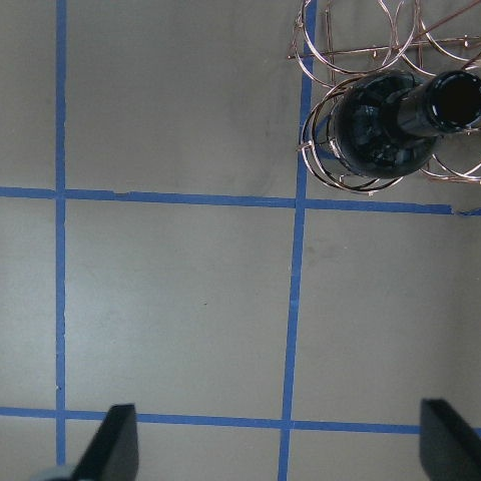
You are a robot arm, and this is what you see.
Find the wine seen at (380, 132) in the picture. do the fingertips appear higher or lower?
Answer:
Lower
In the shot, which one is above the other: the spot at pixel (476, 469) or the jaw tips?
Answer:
The jaw tips
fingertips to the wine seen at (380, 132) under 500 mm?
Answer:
Yes
